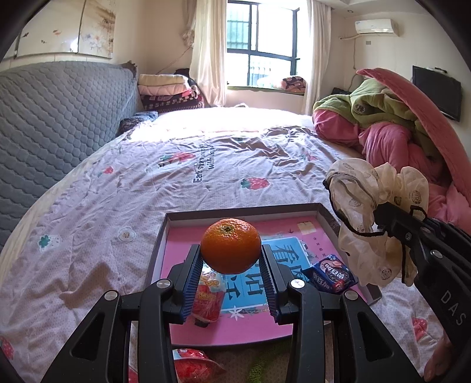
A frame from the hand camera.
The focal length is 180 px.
Question: Where along the depth axis is the red snack bag near (x=211, y=287), counting from the camera? Reply in plain English.
Answer: The red snack bag near (x=211, y=287) sits about 18.0 cm away.

Question: Quick check: width of the orange? Reply in plain English.
Answer: The orange: about 3.7 cm.

Question: For this image, determine the depth of the orange. Reply in plain English.
Answer: 10.2 cm or so.

